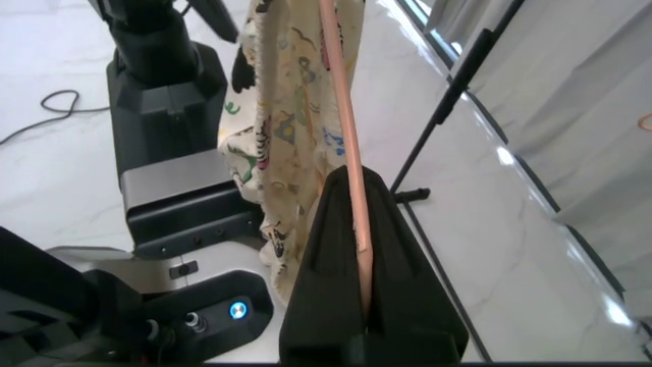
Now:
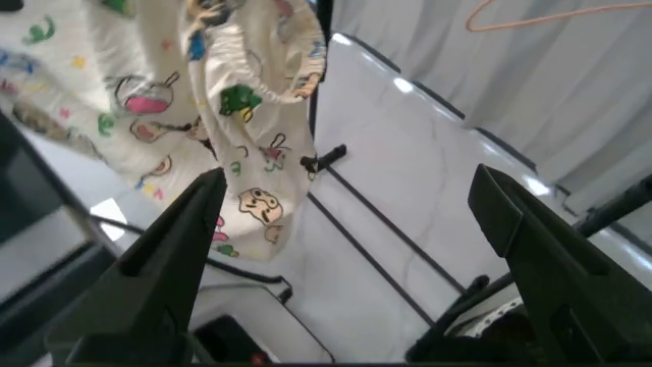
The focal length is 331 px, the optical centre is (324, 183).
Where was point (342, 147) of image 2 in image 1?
[426, 190]
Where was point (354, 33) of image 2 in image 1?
[474, 91]
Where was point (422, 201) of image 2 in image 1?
[486, 273]
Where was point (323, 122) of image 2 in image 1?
[416, 161]
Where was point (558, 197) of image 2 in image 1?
[640, 335]
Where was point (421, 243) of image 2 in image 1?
[471, 312]
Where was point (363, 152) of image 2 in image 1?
[444, 203]
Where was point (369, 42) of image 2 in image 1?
[486, 105]
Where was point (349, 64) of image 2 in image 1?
[461, 119]
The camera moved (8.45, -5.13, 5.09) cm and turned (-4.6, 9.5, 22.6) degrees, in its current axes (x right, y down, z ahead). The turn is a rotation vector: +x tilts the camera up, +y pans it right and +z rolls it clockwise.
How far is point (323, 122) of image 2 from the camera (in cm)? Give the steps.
In image 1: (416, 161)
Lens distortion: small
Without the rotation = (416, 161) rotated by (4.6, -9.5, -22.6) degrees = (341, 113)
Disparity in x = 341 - 323 = 18 px
Pixels from centre = 341 - 324 = 17 px
Depth = (focal length · move right - pixels from centre · move ahead) / disparity = (331 · 8.45 - 17 · 5.09) / 18 = (2796.95 - 86.53) / 18 = 2710.42 / 18 = 150.6 cm
